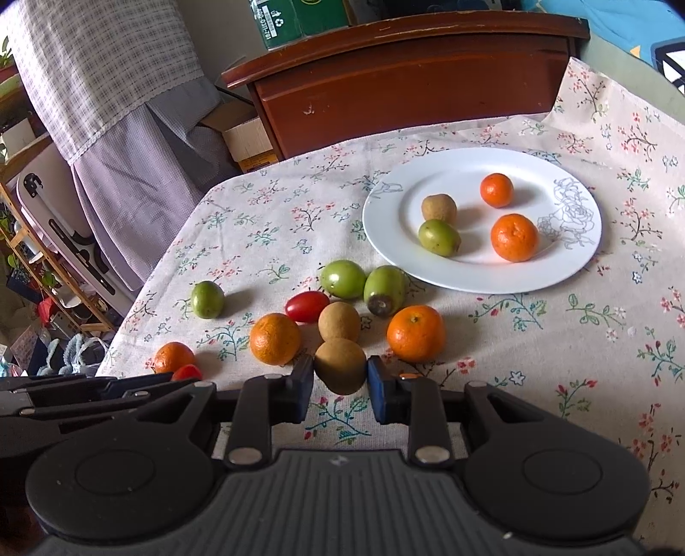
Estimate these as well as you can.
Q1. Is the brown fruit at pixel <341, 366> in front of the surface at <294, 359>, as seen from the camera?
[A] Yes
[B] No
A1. A

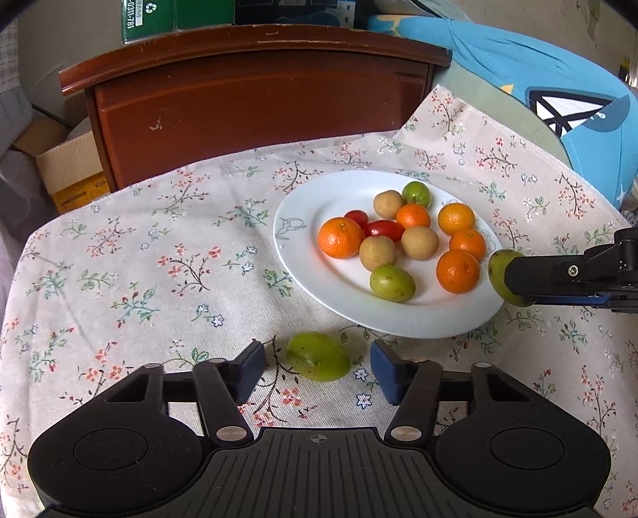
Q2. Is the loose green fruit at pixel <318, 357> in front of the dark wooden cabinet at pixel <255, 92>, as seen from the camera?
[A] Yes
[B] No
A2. A

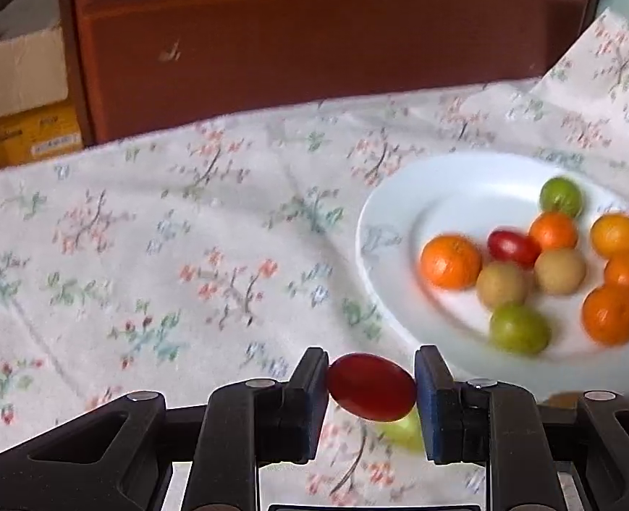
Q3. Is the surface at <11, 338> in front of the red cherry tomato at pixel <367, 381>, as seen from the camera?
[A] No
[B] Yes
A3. A

